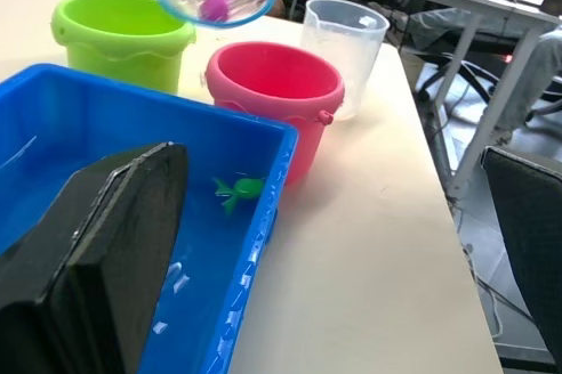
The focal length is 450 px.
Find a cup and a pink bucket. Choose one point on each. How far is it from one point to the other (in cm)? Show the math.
Cup: pixel (343, 31), depth ≈ 38.8 cm
Pink bucket: pixel (262, 79), depth ≈ 37.4 cm
Gap across the image ≈ 8.1 cm
Depth gap = 38.8 − 37.4 = 1.4 cm
Total distance = √(gap across the image² + depth gap²) = √(8.1² + 1.4²) = 8.2 cm
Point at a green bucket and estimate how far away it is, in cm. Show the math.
Pixel: (117, 35)
Edge pixels: (53, 17), (182, 51)
Apparent size = √((182 − 53)² + (51 − 17)²) = 133 px
True size ≈ 9.9 cm
Distance from the camera = focal length × true size / apparent size = 450 × 9.9 / 133 = 33.5 cm
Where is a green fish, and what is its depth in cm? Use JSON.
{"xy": [247, 189], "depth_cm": 30.3}
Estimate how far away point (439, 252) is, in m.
0.330
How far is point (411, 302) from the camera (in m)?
0.282
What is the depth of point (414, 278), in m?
0.301
